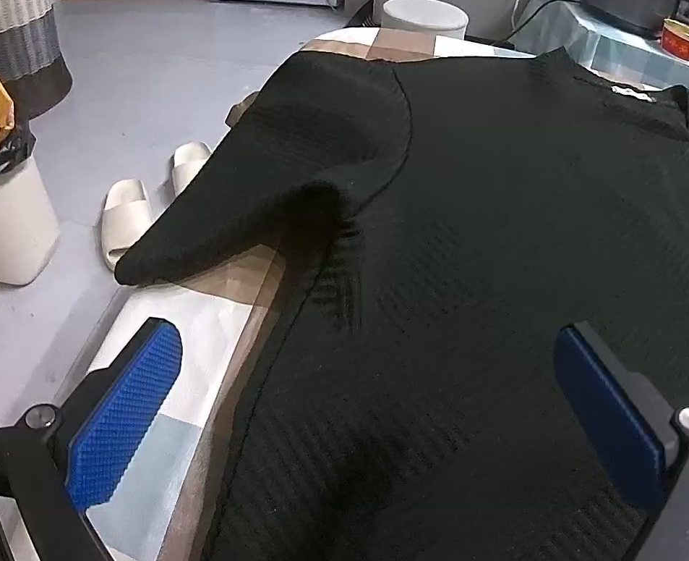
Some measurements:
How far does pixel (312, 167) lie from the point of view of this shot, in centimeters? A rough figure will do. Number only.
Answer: 29
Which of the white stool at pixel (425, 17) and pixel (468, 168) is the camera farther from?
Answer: white stool at pixel (425, 17)
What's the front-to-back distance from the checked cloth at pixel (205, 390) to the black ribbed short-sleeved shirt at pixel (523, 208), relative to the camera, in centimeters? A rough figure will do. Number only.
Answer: 8
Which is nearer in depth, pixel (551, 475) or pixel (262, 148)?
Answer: pixel (551, 475)
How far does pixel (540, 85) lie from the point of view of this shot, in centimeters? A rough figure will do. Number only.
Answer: 42
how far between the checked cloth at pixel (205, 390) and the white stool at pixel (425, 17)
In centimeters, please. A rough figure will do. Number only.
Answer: 163
